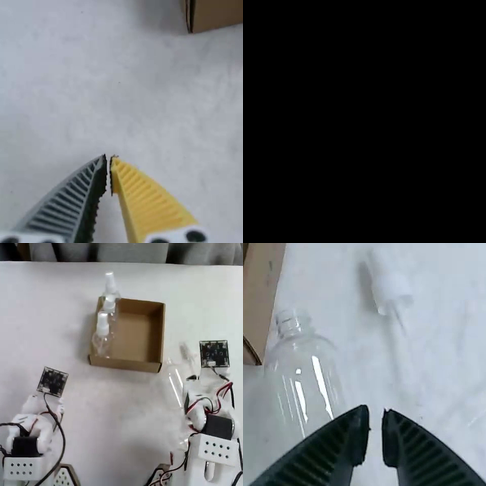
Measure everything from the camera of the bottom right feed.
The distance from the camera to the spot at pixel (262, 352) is 211 millimeters.
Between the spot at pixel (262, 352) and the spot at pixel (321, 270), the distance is 70 millimeters.
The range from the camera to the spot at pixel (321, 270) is 243 millimeters.
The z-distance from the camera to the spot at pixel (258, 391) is 216 millimeters.
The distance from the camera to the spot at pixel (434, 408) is 219 millimeters.
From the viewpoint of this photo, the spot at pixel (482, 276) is 251 millimeters away.
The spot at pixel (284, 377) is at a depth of 219 millimeters.
